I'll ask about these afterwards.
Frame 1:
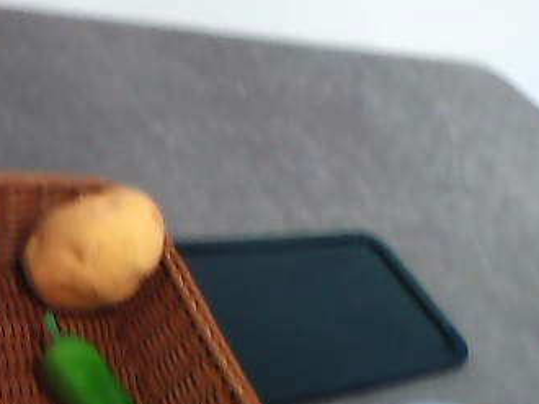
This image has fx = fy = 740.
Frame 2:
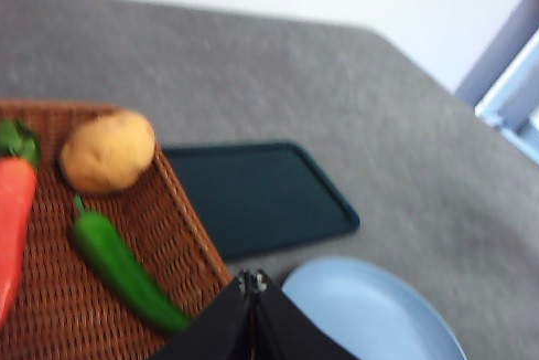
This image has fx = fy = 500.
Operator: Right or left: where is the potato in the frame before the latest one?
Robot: left
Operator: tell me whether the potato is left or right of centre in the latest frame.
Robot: left
